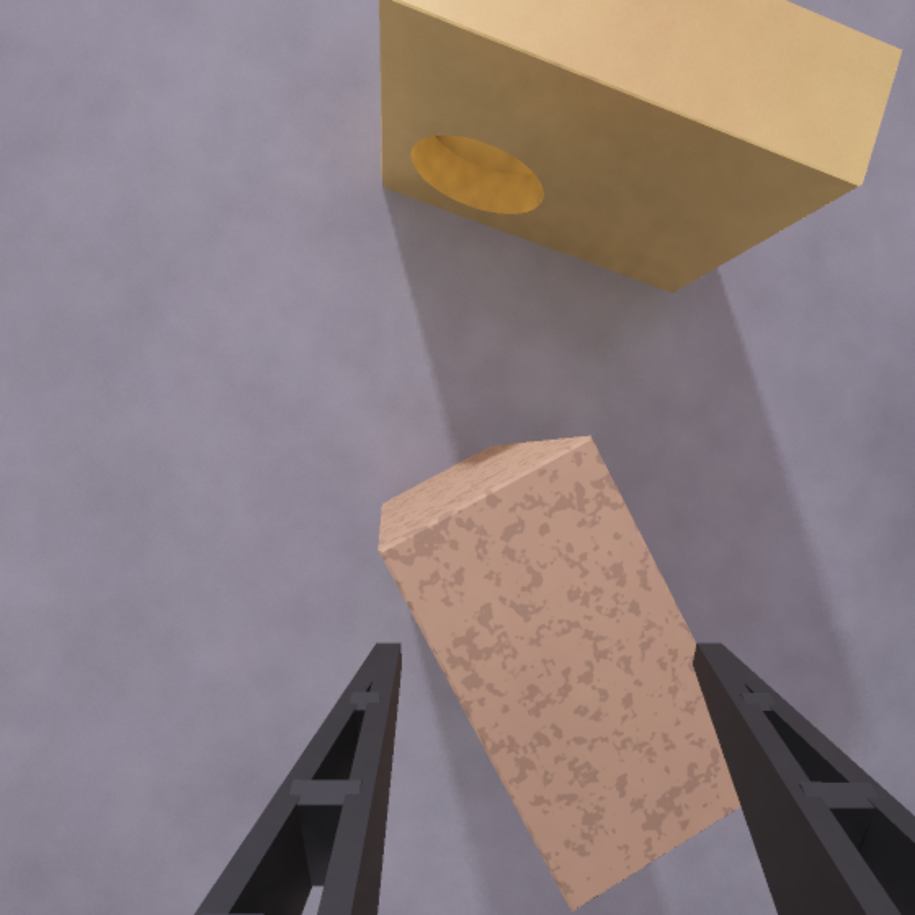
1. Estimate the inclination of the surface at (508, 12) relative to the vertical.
90°
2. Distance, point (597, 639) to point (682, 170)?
142 mm
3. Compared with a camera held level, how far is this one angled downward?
84°
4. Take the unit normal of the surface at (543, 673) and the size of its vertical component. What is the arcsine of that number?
90°
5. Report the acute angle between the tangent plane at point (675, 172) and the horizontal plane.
90°
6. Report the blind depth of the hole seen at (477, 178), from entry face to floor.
17 mm
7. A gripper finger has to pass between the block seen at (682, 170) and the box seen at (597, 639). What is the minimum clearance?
91 mm
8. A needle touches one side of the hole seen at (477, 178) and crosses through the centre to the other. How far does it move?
52 mm
